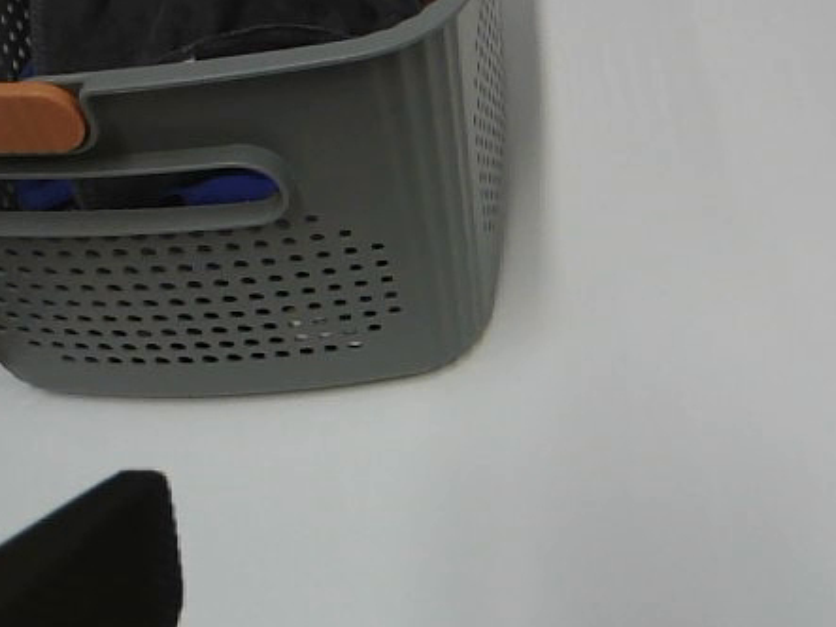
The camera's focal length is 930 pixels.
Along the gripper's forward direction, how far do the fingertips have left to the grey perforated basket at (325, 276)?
248 millimeters.
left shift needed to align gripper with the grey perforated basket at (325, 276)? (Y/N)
Y.
